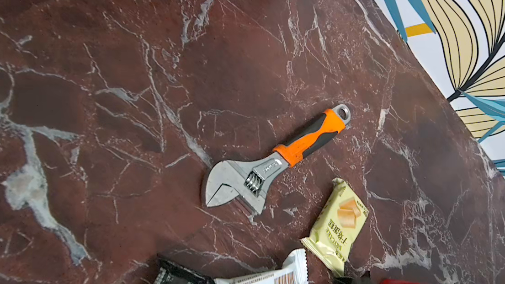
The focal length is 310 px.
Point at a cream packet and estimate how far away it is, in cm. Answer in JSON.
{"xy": [338, 225], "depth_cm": 30.2}
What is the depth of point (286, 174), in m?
0.301
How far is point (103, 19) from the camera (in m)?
0.240
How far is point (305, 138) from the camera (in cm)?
30.8
